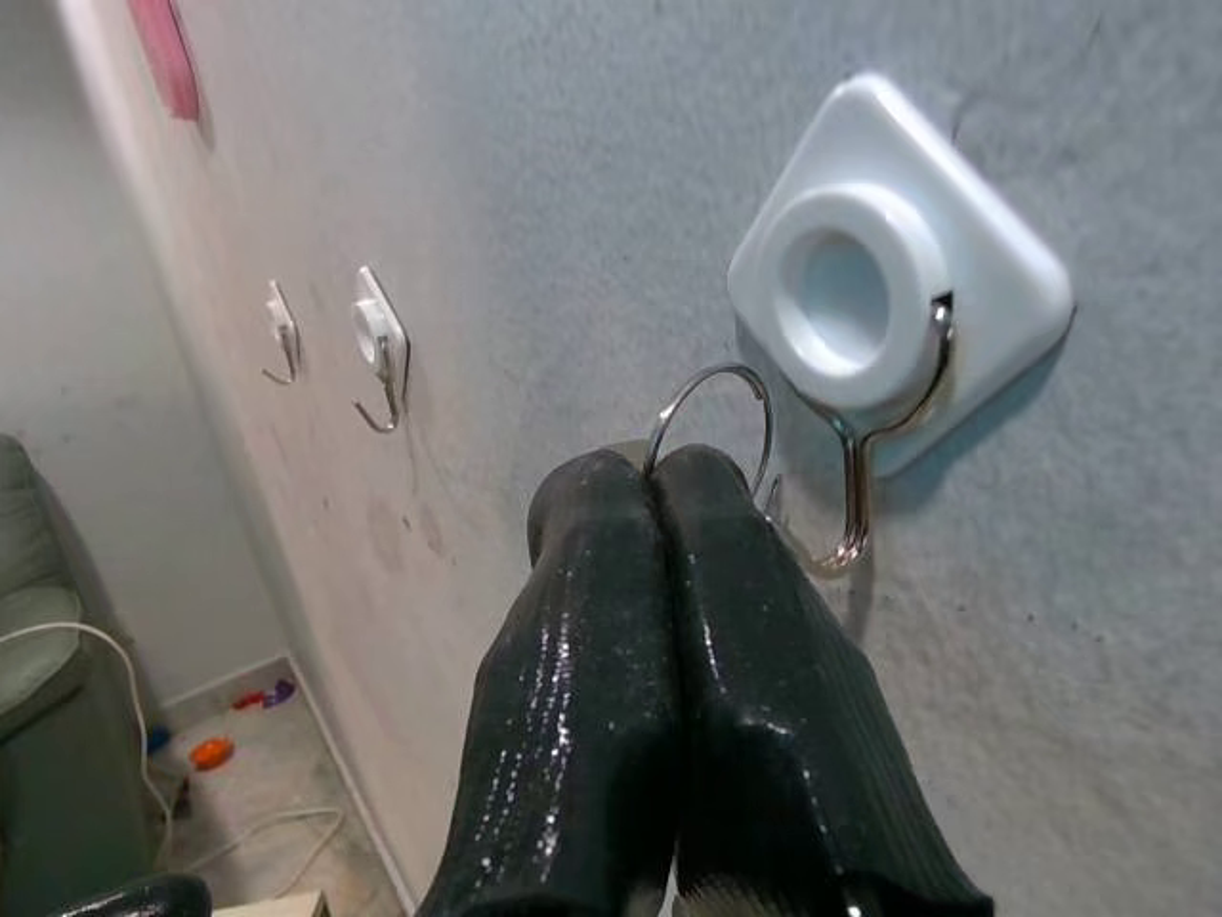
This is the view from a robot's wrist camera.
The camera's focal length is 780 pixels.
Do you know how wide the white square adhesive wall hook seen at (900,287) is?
4.1 cm
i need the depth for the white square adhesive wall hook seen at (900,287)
9.1 cm
